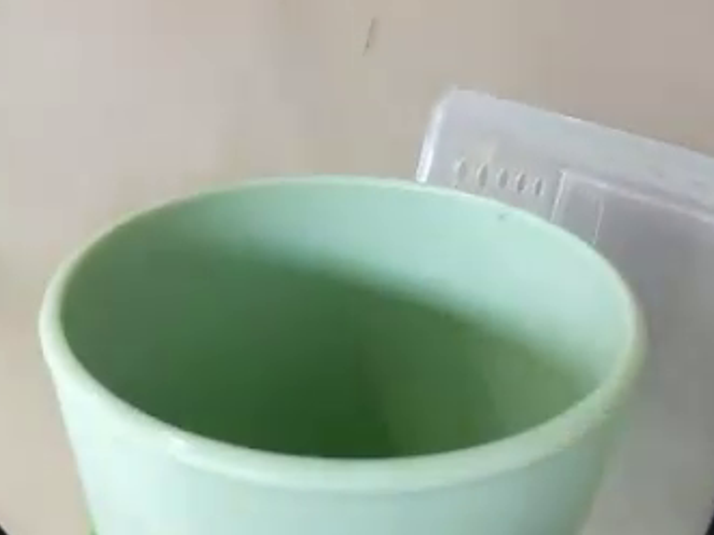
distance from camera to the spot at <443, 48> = 307 millimeters
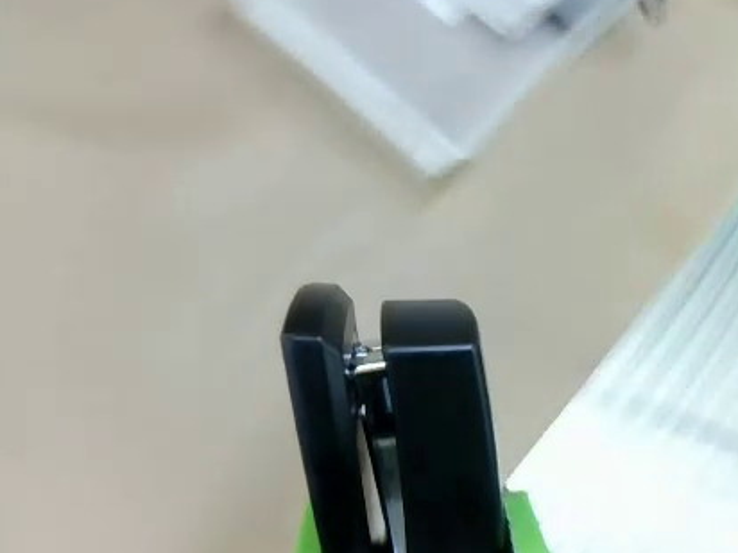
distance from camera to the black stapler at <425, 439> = 120 millimeters
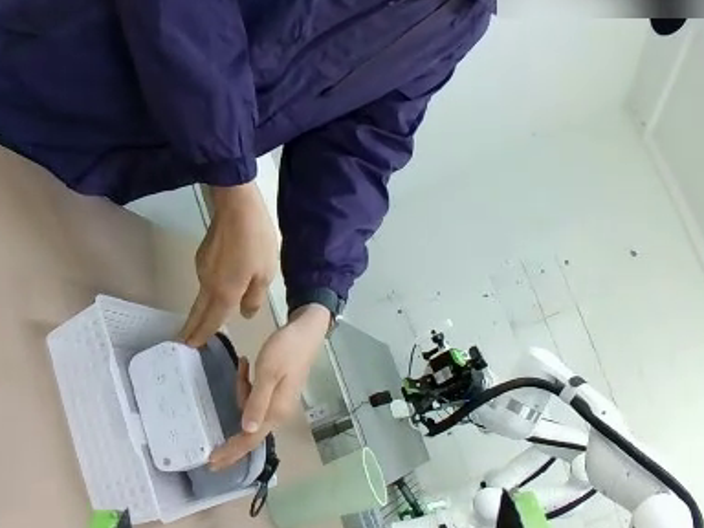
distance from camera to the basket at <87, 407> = 551 millimeters
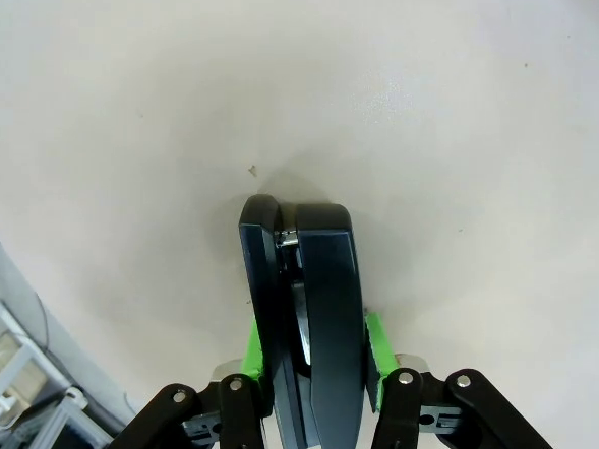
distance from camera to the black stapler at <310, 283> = 117 millimeters
